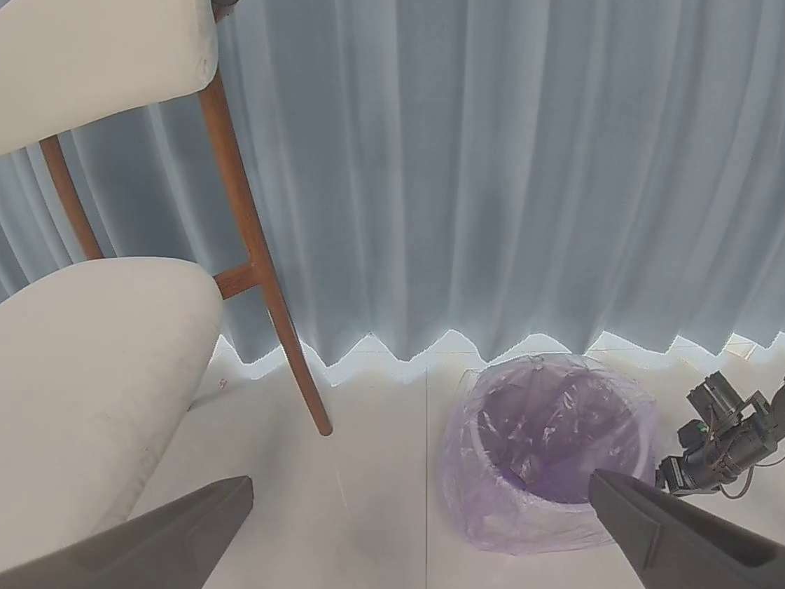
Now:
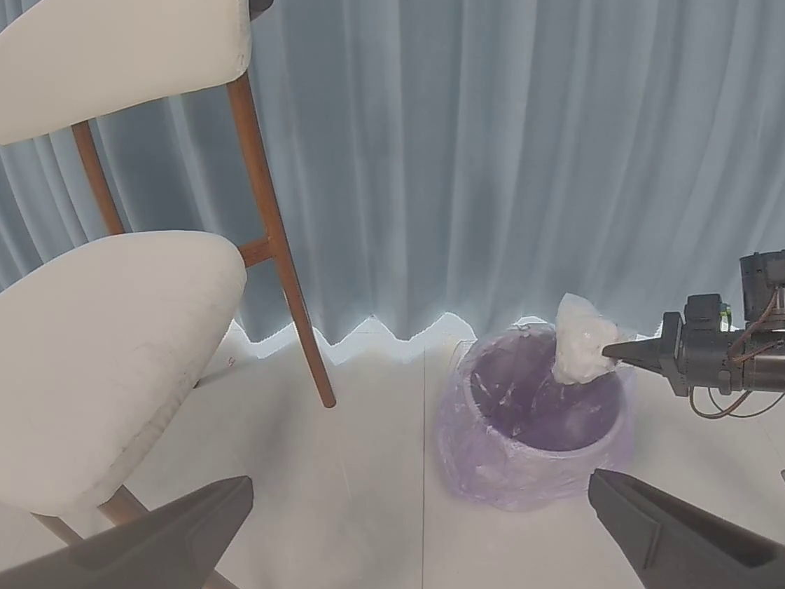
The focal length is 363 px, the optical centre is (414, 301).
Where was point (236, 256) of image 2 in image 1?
[212, 288]
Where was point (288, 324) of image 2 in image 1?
[279, 348]
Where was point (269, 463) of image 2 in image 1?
[264, 493]
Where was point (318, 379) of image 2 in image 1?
[313, 407]
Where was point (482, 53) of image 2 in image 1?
[489, 52]
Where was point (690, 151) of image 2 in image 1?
[710, 159]
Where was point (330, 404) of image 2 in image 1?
[326, 432]
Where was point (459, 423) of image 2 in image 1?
[466, 468]
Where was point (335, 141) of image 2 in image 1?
[328, 151]
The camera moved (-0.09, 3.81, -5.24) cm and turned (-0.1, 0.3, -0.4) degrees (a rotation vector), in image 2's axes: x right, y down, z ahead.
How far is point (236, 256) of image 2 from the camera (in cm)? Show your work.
Same point in image 1: (212, 288)
Lens distortion: too large to triangulate
Estimated depth: about 38.6 cm
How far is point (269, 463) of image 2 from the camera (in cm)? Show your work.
Same point in image 1: (264, 493)
Lens distortion: too large to triangulate
Estimated depth: about 62.5 cm
